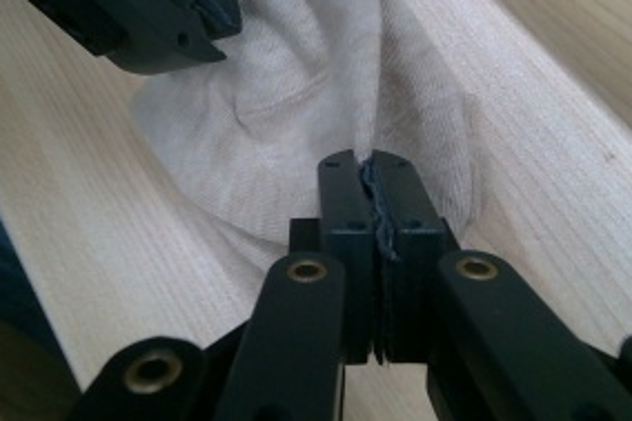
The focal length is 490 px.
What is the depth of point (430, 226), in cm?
6.5
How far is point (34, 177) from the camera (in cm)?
15.9
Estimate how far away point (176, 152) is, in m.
0.15
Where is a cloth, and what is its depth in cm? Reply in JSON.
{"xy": [257, 128], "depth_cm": 14.2}
